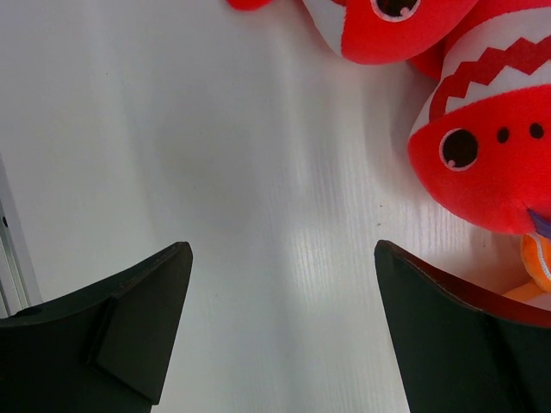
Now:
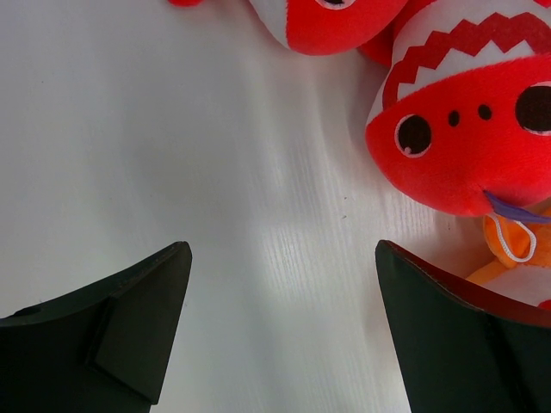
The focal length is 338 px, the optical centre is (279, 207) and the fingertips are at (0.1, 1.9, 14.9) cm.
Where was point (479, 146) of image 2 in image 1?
[528, 165]
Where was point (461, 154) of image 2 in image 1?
[508, 171]
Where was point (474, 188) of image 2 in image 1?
[518, 206]
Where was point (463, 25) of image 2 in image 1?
[520, 43]
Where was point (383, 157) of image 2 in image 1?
[424, 169]
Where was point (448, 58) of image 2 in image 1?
[502, 75]
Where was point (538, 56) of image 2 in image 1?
out of view
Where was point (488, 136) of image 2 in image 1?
[538, 155]
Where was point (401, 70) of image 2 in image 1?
[451, 85]
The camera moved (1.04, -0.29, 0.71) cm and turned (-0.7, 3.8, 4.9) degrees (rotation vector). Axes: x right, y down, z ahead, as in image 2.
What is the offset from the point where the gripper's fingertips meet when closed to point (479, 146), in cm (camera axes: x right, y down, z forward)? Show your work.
Match in image 1: (528, 165)
Lens distortion: small, but there's too little parallax to triangulate reliably
Depth ≈ 16.2 cm
Right of the camera = (x - centre x) · depth / focal length = (479 - 279) · 16.2 / 338 = 9.6 cm
Down from the camera = (y - centre y) · depth / focal length = (146 - 207) · 16.2 / 338 = -2.9 cm
From the fingertips = (right, down, depth) - fingertips = (9.6, -2.9, 16.2) - (0.1, 1.9, 14.9) = (9.5, -4.8, 1.3) cm
Would the fingertips close on that exact spot? no
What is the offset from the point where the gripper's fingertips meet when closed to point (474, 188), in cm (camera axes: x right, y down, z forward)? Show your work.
Match in image 1: (518, 206)
Lens distortion: small, but there's too little parallax to triangulate reliably
Depth ≈ 17.2 cm
Right of the camera ≈ 10.1 cm
Down from the camera ≈ -0.9 cm
From the fingertips = (right, down, depth) - fingertips = (10.1, -0.9, 17.2) - (0.1, 1.9, 14.9) = (10.0, -2.8, 2.3) cm
Would the fingertips close on that exact spot? no
